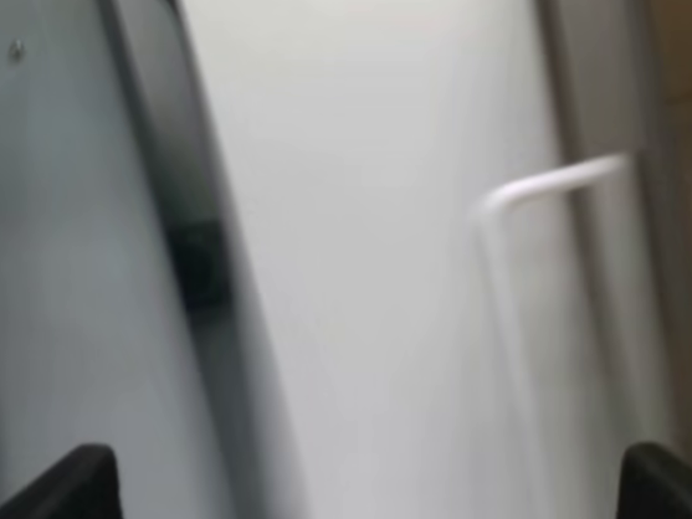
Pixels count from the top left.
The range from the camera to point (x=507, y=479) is two hundred forty-six millimetres.
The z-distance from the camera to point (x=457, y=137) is two hundred thirty-two millimetres.
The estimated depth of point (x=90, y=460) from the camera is one hundred ten millimetres.
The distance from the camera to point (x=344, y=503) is two hundred fifty-three millimetres.
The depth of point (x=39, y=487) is one hundred two millimetres.
